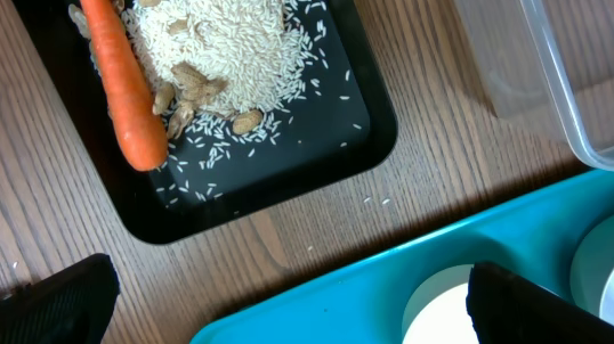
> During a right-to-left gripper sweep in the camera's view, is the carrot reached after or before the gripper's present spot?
after
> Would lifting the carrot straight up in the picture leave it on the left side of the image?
yes
